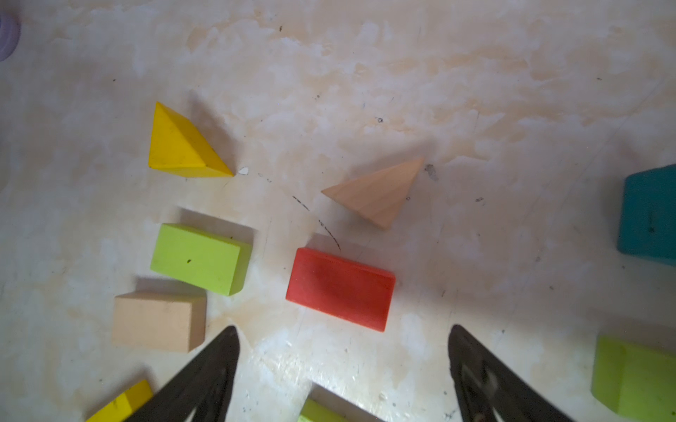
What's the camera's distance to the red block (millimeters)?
135

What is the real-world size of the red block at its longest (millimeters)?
59

